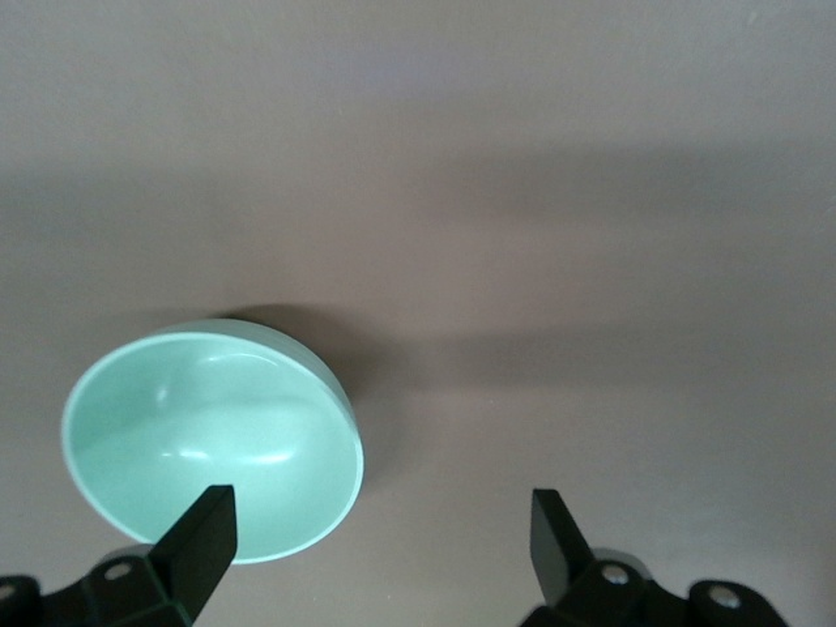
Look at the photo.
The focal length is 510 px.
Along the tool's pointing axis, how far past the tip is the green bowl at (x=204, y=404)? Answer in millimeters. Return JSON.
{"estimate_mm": 115}

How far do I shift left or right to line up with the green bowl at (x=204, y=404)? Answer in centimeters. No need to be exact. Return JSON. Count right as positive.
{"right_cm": -11}

